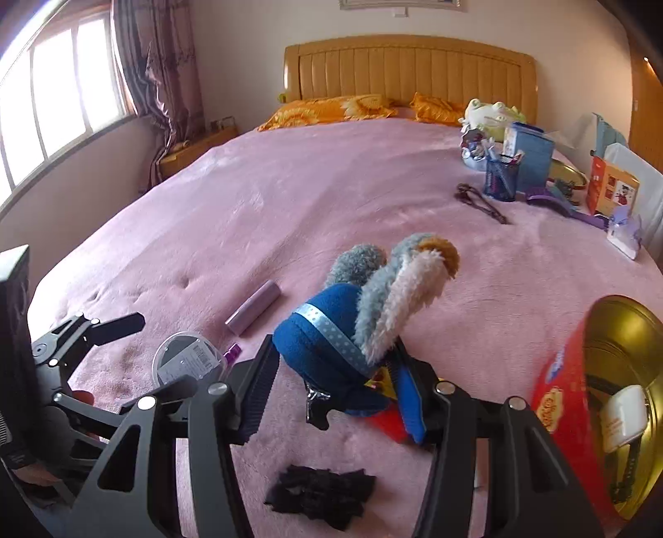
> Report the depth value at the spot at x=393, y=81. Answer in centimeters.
I'd estimate 125.8 cm.
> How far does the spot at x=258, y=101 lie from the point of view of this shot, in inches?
68.1 in, roughly.
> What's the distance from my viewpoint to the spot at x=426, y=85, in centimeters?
120.1 cm or so.
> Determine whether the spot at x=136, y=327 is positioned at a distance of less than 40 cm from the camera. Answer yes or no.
yes
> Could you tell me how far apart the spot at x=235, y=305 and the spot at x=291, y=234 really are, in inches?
5.9 in
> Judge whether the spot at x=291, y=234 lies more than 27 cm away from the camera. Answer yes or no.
yes
